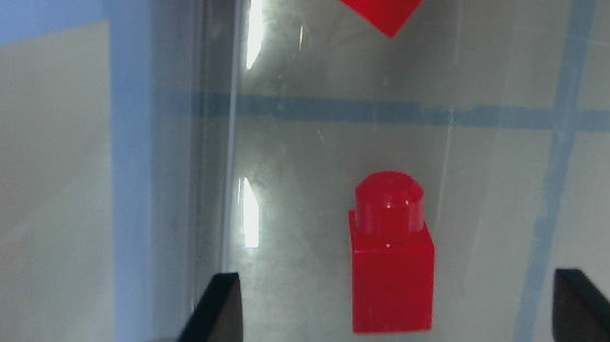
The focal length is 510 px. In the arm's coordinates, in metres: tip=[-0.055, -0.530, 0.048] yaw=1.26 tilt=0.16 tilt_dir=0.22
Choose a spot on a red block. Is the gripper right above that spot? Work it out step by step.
Red block: at (391, 240)
Where the gripper would land: (381, 234)
Error right in the picture ≈ 0.004 m
Error up in the picture ≈ -0.002 m
Picture right, in the arm's axes = (cos(yaw), sin(yaw)) = (cos(1.26), sin(1.26)) = (0.306, 0.952)
Picture up, in the arm's axes = (-sin(yaw), cos(yaw)) = (-0.952, 0.306)
Move = error right × picture right + error up × picture up = 0.004 × (0.306, 0.952) + (-0.002) × (-0.952, 0.306) = (0.003, 0.003) m
Target = tip + move = (-0.055, -0.530) + (0.003, 0.003) = (-0.052, -0.527) m
Distance to move = √(0.003² + 0.003²) = 0.004 m
Lined up (within 0.02 m)? 0.004 < 0.02, so yes
